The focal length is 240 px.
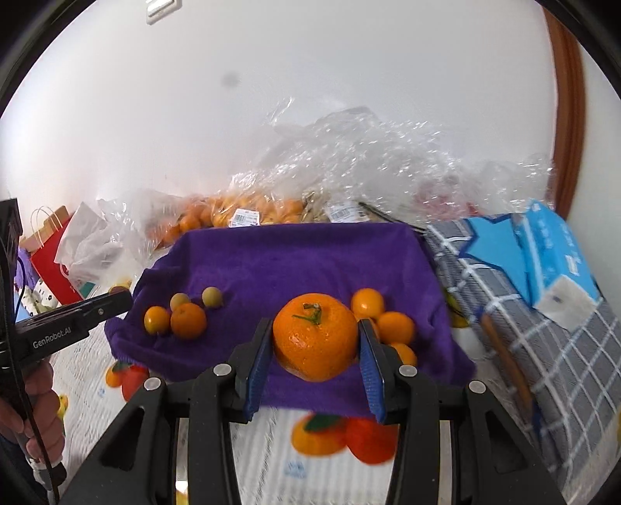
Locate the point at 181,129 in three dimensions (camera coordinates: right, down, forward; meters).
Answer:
(-0.272, -0.274, 0.375)

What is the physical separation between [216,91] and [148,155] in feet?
0.757

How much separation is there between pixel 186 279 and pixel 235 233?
0.313 feet

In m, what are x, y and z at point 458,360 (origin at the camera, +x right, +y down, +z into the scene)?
(0.126, 0.084, 0.172)

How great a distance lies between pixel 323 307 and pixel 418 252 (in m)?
0.174

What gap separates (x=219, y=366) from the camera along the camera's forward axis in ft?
0.252

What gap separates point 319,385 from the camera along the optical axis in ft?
0.495

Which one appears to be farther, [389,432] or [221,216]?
[221,216]

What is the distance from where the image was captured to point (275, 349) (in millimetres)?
108

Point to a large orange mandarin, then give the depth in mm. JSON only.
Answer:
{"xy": [315, 336], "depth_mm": 102}

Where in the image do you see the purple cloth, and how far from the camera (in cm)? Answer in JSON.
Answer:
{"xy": [295, 260], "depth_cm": 30.3}

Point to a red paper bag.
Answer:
[51,253]

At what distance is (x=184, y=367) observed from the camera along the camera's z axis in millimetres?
166

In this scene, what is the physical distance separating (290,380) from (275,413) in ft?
0.145

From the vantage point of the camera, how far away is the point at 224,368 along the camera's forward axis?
7.6cm

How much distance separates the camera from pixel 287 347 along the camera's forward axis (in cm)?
10.2

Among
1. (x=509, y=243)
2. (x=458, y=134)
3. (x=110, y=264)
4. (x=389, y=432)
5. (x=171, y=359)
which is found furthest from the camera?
(x=110, y=264)

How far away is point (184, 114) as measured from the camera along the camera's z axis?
35.4 centimetres

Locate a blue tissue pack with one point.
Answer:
(551, 249)

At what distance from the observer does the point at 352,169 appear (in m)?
0.352

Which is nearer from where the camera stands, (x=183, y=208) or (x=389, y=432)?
(x=389, y=432)
